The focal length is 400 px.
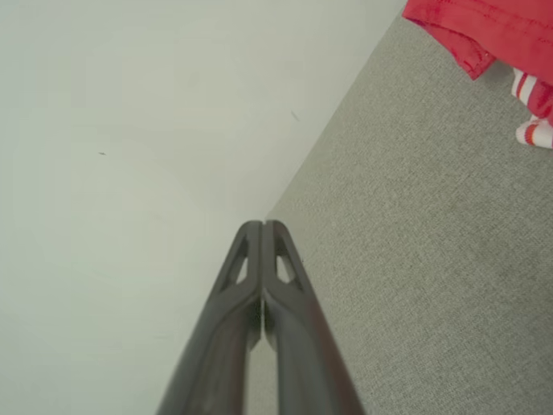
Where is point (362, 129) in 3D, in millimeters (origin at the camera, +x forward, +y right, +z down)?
(354, 77, -71)

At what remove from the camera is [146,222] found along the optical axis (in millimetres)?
607

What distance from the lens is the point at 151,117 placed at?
0.517 meters

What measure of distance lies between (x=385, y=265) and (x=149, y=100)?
1.270 feet

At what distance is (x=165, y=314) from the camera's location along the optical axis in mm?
720

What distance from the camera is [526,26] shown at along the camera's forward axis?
15.5 centimetres

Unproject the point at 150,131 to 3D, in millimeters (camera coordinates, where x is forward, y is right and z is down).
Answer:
(527, -169, -102)

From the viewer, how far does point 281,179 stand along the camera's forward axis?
609 millimetres

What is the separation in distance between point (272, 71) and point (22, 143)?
342mm

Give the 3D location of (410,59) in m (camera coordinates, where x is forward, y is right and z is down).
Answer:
(0.322, 0.111, -0.123)

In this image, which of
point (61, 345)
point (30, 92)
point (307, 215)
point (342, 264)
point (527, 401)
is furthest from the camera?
point (61, 345)

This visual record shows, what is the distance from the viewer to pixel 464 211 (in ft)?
0.671

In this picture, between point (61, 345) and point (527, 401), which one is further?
point (61, 345)

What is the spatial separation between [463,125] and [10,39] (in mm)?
490

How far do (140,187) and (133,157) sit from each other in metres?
0.050

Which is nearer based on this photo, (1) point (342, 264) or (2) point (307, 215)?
(1) point (342, 264)

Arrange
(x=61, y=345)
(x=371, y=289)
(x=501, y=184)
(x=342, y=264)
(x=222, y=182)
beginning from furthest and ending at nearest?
(x=61, y=345) → (x=222, y=182) → (x=342, y=264) → (x=371, y=289) → (x=501, y=184)

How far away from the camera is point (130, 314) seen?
2.314 feet

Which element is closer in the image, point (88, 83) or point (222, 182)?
point (88, 83)

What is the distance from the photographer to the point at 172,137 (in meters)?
0.536

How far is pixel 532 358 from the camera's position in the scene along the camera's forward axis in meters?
0.153

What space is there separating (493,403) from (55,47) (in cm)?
52.5

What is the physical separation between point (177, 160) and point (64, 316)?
36.7cm
